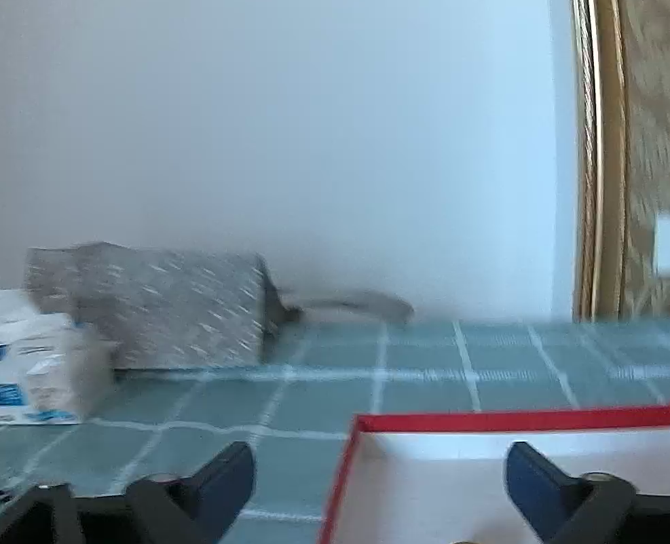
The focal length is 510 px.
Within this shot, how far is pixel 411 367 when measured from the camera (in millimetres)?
502

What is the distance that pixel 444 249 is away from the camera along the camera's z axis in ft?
2.571

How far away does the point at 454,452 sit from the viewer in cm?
33.3

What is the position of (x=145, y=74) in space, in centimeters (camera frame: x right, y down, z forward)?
(-32.5, -34.1, 77.9)

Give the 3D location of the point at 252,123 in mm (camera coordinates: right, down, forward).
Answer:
(-132, -236, 779)

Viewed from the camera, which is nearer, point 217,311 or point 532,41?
point 217,311

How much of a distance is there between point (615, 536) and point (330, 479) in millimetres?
280

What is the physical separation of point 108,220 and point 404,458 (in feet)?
2.315

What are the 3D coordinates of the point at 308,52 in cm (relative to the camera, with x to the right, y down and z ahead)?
(-4.7, -34.7, 74.9)

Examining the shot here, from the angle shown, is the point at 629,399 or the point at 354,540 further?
the point at 629,399

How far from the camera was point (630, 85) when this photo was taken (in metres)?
0.618

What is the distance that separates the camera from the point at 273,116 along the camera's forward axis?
773 millimetres

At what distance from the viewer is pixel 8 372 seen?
39.3 centimetres

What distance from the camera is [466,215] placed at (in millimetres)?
771

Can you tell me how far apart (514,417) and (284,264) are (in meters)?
0.539

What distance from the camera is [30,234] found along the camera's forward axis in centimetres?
85.4

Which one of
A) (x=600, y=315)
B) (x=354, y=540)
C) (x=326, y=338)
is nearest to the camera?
(x=354, y=540)

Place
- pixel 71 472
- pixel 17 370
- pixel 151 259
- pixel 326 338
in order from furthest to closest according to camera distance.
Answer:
pixel 326 338 > pixel 151 259 > pixel 17 370 > pixel 71 472

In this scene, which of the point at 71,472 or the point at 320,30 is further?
the point at 320,30

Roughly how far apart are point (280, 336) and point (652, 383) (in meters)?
0.424

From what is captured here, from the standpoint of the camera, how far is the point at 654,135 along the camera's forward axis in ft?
2.058

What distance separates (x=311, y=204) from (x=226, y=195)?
14.0 centimetres

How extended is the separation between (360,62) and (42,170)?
0.603 m
